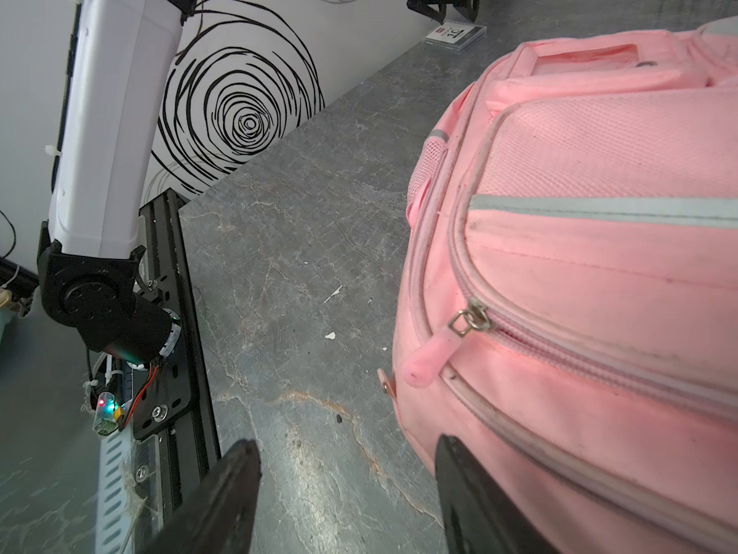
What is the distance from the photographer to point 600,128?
162mm

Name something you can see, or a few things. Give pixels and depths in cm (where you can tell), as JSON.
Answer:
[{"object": "pink fabric", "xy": [607, 241], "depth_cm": 11.8}, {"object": "small clear plastic box", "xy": [453, 33]}]

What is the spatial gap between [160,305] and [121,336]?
96 mm

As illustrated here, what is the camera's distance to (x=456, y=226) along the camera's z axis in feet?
0.469

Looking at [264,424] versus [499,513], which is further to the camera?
[264,424]

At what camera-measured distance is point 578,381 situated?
10.6 centimetres

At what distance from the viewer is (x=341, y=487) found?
0.235 m

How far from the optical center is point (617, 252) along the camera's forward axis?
116mm

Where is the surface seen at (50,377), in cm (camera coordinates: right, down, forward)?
(-42.9, 12.6, 38.2)

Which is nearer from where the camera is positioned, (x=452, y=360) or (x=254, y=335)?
(x=452, y=360)

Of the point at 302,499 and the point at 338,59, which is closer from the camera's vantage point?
the point at 302,499

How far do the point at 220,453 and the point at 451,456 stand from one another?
0.894 feet

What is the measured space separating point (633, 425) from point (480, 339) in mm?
48

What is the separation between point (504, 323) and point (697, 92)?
14.7cm

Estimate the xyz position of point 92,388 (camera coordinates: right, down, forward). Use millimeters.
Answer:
(-336, 127, 350)

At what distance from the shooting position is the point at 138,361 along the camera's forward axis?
319mm

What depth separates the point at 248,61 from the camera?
0.492 metres

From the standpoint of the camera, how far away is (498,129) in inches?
6.98
